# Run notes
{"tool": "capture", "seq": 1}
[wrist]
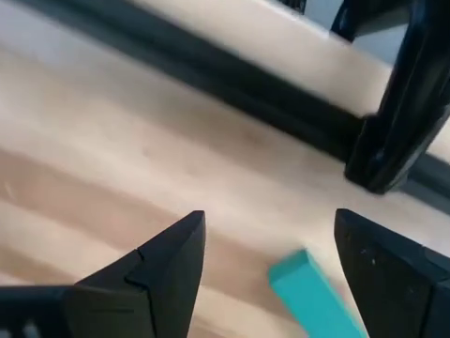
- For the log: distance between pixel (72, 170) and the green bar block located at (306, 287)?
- 5.1 inches
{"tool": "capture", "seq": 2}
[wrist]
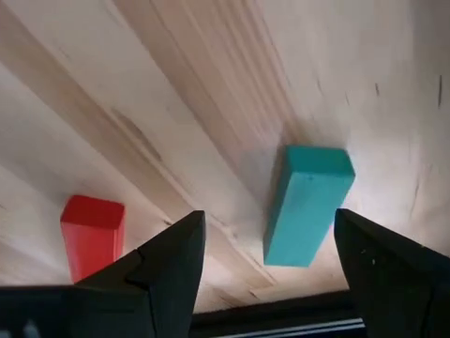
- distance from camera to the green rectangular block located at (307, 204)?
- 4.6 inches
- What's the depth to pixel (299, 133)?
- 4.3 inches
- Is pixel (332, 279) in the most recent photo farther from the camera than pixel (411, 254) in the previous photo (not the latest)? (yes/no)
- yes
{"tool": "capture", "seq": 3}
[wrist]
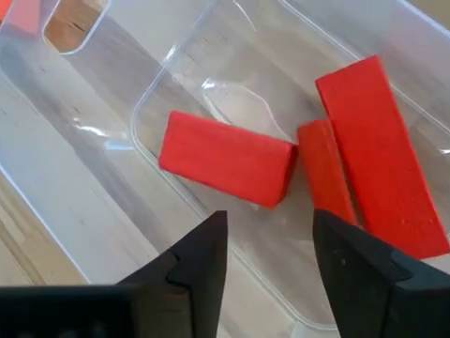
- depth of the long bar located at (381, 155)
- 4.9 inches
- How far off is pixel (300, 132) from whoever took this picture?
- 5.2 inches
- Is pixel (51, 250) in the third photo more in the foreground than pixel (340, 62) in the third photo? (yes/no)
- no
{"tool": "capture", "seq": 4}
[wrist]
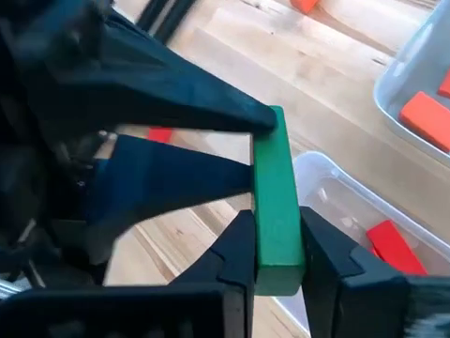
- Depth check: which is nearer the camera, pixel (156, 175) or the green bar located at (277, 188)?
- the green bar located at (277, 188)
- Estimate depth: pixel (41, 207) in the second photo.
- 6.0 inches
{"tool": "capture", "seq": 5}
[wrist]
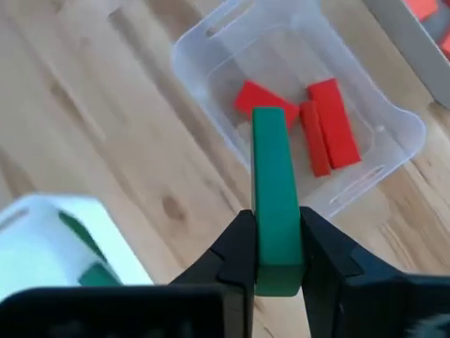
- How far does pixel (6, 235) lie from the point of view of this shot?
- 12.9 inches
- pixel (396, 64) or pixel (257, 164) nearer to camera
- pixel (257, 164)
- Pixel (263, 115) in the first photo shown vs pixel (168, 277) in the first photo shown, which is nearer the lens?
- pixel (168, 277) in the first photo shown
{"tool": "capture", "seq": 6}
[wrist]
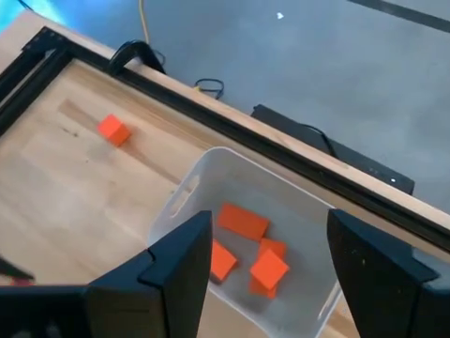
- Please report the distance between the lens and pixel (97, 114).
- 19.7 inches
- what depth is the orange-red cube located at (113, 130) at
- 17.8 inches
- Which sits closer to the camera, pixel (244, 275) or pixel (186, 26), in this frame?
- pixel (244, 275)
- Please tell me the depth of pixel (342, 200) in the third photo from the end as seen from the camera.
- 13.5 inches
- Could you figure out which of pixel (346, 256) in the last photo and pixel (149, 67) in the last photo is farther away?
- pixel (149, 67) in the last photo
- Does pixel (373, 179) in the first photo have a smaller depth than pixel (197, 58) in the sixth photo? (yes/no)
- yes
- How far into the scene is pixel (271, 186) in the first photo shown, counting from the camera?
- 5.9 inches
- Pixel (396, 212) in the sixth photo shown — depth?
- 13.7 inches
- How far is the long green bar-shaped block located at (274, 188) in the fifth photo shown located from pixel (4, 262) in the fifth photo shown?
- 14.8 inches
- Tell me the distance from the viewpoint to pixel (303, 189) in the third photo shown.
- 6.2 inches
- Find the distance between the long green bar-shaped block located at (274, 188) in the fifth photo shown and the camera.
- 4.0 inches
